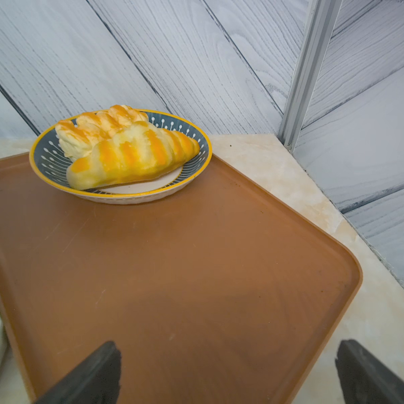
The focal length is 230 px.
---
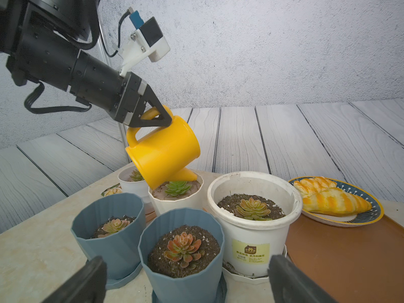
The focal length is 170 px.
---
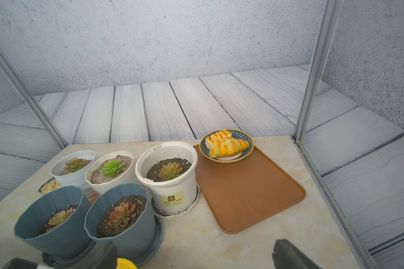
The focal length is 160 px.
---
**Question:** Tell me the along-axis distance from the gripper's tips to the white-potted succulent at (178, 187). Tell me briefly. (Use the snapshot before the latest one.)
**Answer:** About 269 millimetres, forward only.

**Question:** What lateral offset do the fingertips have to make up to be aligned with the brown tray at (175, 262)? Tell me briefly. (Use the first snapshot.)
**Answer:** Close to 54 millimetres left.

